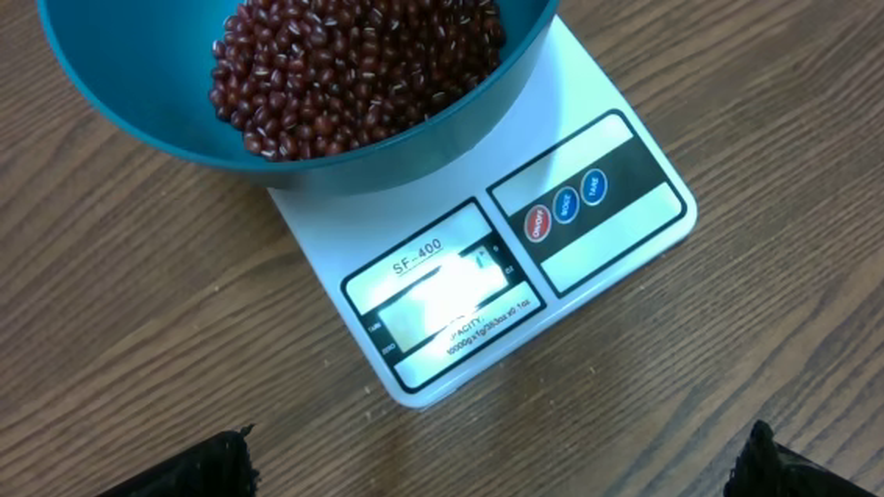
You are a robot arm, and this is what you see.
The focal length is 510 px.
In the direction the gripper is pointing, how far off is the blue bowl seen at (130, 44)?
Still 4.8 in.

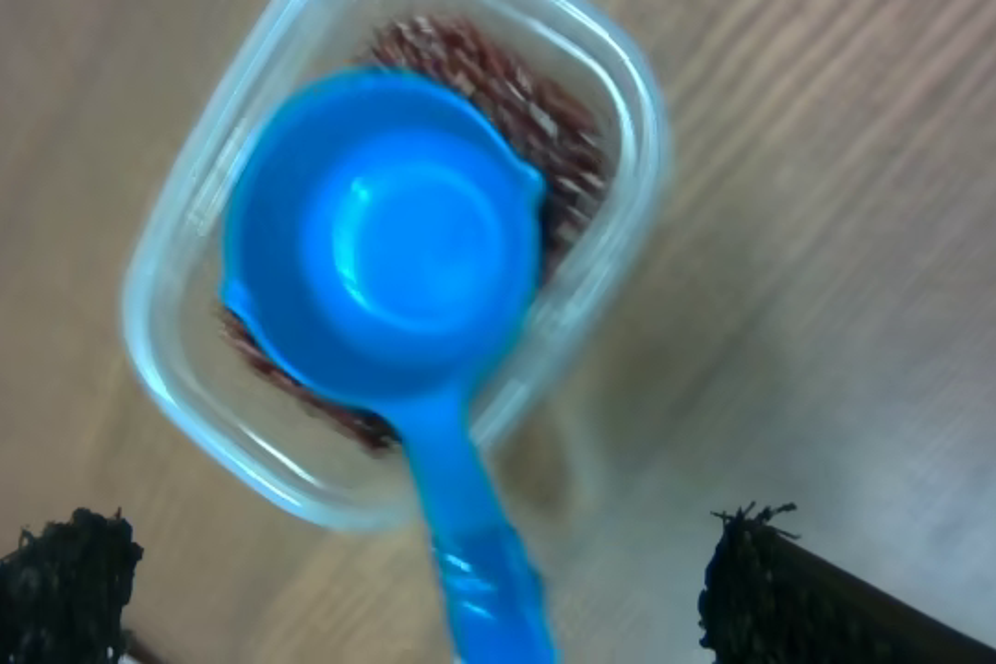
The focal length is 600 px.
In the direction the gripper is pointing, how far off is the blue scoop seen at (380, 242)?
Still 4.4 in.

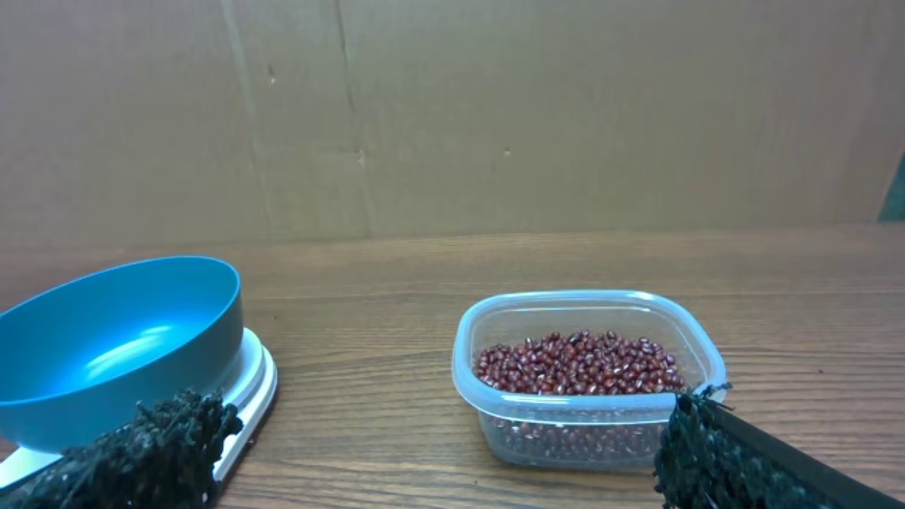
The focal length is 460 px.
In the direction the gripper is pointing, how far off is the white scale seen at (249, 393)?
Still 7.5 in.

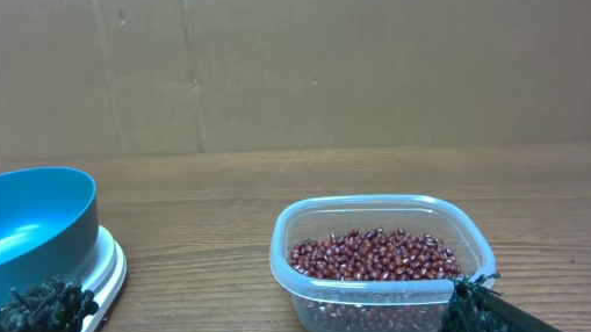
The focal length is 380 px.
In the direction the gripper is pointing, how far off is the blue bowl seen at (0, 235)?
Still 9.3 in.

